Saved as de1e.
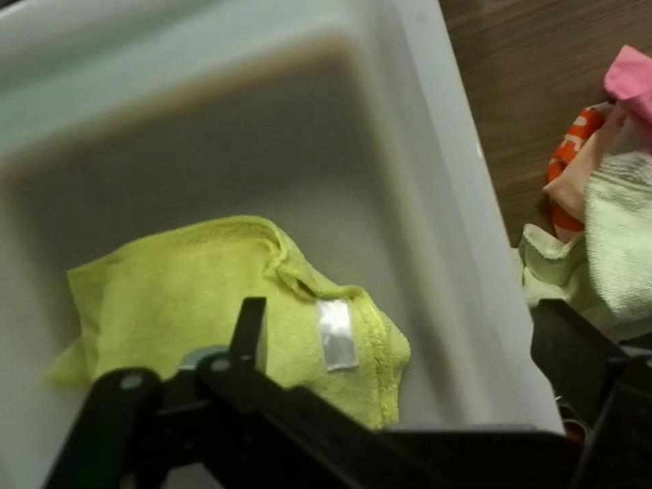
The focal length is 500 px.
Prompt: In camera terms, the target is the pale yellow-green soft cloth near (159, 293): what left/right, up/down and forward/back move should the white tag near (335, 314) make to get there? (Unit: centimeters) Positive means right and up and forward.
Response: [-9.0, +1.2, -0.4]

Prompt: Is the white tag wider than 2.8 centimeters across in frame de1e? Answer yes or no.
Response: no

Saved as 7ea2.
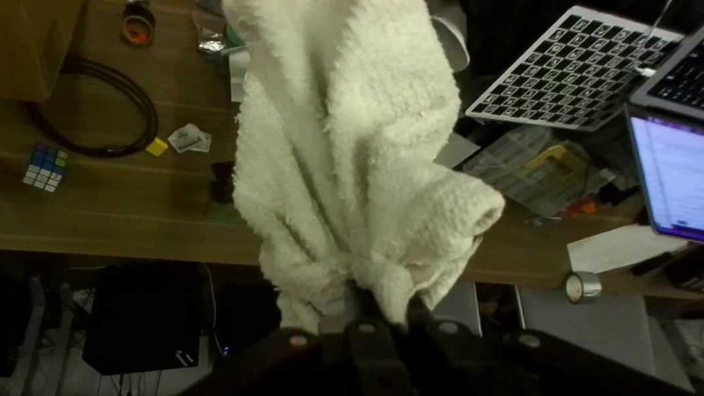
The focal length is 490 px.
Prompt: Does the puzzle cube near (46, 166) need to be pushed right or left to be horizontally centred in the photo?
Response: right

